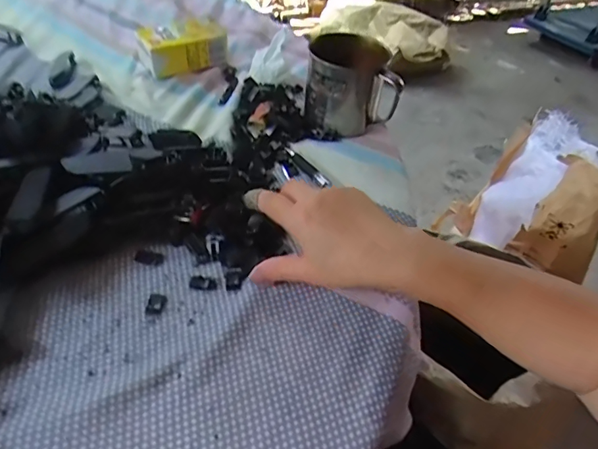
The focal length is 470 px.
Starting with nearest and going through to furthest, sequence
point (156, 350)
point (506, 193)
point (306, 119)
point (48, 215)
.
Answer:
point (156, 350) → point (48, 215) → point (306, 119) → point (506, 193)

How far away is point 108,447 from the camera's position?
0.995 ft

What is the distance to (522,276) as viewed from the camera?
1.164 feet

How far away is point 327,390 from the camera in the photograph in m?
0.34

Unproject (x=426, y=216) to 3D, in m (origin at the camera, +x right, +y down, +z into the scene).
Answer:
(0.486, -0.029, 1.806)

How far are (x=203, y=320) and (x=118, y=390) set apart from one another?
0.08 meters

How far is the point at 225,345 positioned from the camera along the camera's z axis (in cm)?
35.5

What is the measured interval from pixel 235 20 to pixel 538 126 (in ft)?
2.55

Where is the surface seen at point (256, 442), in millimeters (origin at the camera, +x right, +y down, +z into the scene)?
(-28, 143, 311)

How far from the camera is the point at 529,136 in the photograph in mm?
1190

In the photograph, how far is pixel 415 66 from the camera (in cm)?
224.1

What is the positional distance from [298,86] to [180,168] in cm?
27.0

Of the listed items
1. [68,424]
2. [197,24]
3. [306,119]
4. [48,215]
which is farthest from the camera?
[197,24]

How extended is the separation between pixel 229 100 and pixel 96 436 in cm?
40.9

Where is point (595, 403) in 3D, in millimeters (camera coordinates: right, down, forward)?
(227, 138, 364)

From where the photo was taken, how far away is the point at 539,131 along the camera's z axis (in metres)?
1.15

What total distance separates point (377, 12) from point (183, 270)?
2507 millimetres

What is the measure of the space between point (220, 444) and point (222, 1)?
735mm

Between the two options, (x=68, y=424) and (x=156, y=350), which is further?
(x=156, y=350)

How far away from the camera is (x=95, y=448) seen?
0.989 feet

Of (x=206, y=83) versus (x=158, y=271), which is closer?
(x=158, y=271)

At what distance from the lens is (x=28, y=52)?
656 millimetres
